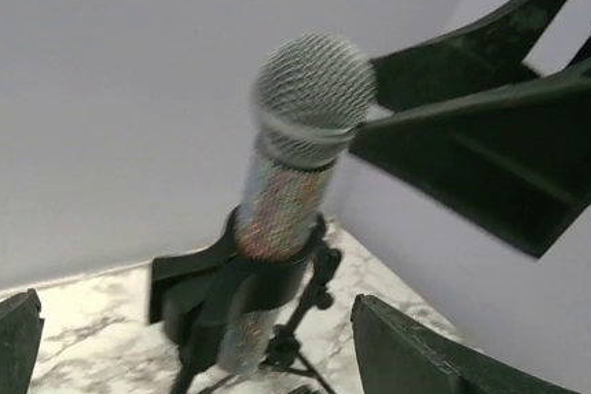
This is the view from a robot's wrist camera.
Query: Quick check: fingertips to the microphone at 297,168, along the approach axis, how far?
a) 3 in
b) 6 in
Result: a
